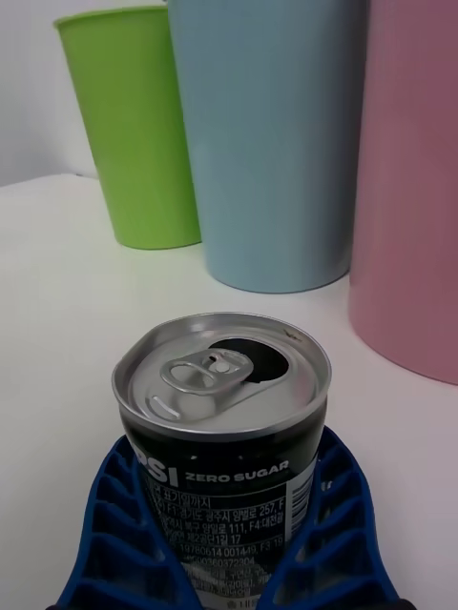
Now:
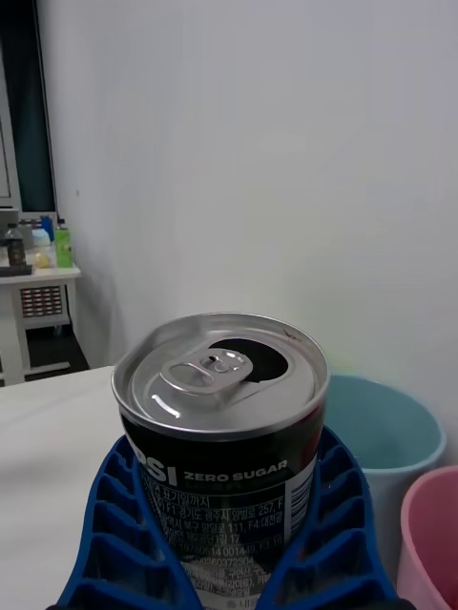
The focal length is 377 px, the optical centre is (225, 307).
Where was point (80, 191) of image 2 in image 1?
out of view
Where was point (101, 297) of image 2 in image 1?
out of view
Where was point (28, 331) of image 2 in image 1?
out of view
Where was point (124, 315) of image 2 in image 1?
out of view
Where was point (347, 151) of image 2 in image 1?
out of view
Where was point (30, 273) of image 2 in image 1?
out of view
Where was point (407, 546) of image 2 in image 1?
out of view
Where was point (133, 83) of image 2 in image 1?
out of view
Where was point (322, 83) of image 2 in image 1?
out of view
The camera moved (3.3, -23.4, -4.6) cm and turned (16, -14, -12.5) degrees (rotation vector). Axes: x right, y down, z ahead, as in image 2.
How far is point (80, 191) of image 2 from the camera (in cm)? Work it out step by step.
Match in image 1: out of view, so can't triangulate
Estimated depth ≈ 211.7 cm
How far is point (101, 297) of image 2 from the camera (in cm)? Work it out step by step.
Match in image 1: out of view, so can't triangulate
Estimated depth ≈ 195.7 cm
